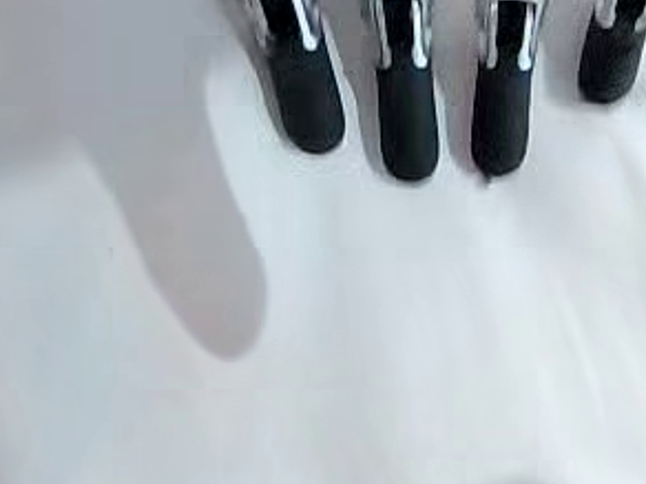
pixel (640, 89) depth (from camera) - 7 inches
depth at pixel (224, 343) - 7 inches
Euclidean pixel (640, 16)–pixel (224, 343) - 5 inches
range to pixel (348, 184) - 7 inches
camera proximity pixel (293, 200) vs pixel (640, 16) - Pixel (640, 16)
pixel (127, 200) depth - 7 inches
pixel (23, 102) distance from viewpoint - 7 inches
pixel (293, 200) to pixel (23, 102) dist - 3 inches
